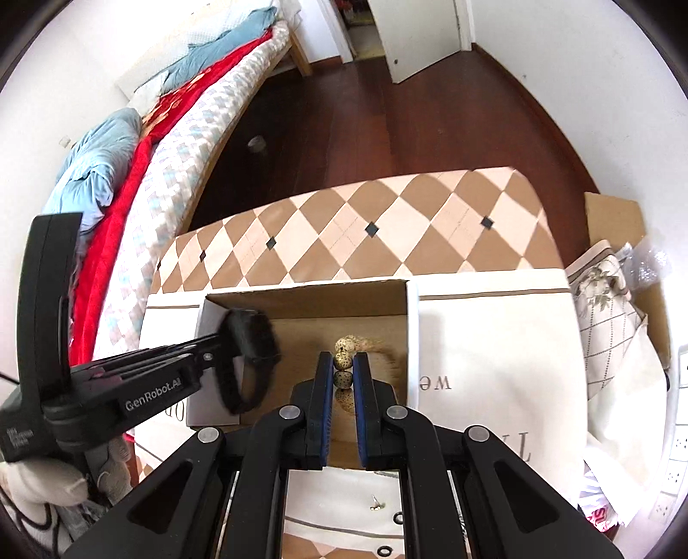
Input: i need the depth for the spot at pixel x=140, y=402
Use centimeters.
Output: 8.3 centimetres
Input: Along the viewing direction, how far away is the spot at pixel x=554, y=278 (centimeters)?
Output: 19.5 centimetres
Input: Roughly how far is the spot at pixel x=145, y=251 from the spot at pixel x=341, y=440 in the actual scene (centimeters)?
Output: 50.0 centimetres
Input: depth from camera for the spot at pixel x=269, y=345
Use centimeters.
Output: 19.9 centimetres
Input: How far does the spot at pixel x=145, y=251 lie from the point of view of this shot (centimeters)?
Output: 42.5 centimetres
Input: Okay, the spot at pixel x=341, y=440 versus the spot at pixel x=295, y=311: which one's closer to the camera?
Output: the spot at pixel x=341, y=440
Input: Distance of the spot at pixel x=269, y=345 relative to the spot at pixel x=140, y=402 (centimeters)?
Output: 12.0 centimetres
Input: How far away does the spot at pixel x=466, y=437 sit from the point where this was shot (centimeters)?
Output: 6.0 centimetres
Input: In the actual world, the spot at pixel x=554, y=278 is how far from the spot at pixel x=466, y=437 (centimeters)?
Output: 22.3 centimetres
